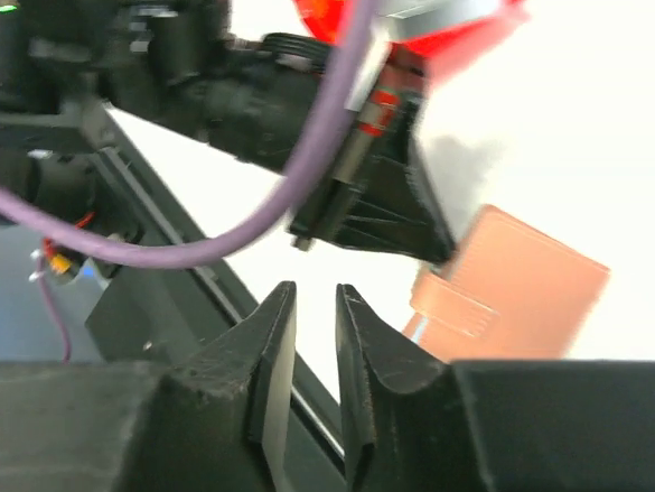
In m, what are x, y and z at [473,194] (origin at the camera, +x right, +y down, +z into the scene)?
(0.091, -0.032, 0.276)

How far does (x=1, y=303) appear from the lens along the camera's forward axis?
538 millimetres

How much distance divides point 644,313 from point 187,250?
0.23 m

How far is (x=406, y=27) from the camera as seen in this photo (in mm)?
156

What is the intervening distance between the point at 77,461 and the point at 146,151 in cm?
45.5

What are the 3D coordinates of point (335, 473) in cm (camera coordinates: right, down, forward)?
(0.5, 15.4, 30.0)

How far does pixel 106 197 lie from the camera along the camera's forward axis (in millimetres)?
446

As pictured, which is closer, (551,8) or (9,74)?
(9,74)

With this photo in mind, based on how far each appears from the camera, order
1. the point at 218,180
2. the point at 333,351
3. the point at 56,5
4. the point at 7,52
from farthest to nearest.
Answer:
the point at 218,180 → the point at 333,351 → the point at 7,52 → the point at 56,5

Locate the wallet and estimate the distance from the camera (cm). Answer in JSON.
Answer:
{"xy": [515, 295], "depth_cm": 23.8}

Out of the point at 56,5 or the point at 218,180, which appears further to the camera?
the point at 218,180

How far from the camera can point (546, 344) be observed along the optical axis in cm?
23.0

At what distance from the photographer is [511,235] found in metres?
0.24

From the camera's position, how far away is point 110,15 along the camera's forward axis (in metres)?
0.13

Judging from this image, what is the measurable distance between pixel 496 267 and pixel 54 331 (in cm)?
46.2

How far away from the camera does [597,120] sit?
0.810ft

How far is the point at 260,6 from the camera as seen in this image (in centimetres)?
38.5

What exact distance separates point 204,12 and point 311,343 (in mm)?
233
